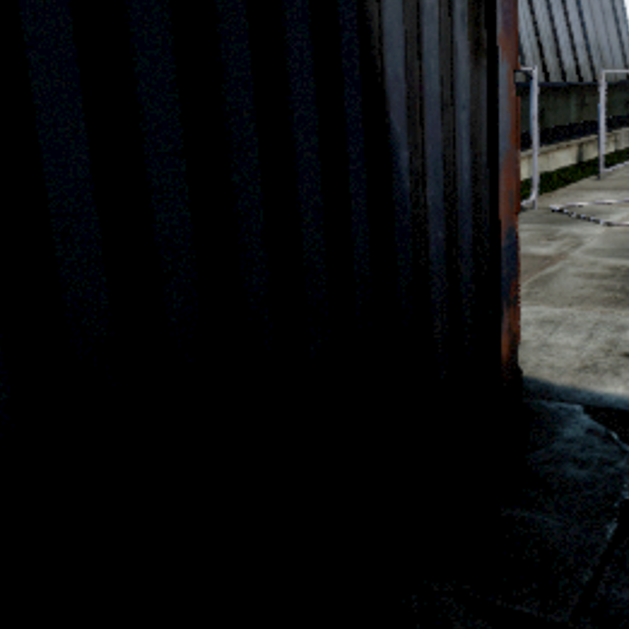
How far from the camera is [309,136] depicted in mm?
2440

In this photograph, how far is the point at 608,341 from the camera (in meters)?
5.55

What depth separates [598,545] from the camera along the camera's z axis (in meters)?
3.12

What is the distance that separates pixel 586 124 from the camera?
71.5 feet

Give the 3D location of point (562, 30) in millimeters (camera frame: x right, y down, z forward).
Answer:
(6974, -7969, 20534)

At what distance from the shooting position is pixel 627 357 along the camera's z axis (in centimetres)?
518

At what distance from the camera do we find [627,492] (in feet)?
11.4

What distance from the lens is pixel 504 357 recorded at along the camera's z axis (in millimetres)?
3867

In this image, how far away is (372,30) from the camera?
107 inches

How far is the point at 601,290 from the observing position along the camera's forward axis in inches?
273

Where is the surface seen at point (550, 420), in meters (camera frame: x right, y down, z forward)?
(1.36, 0.60, 4.32)
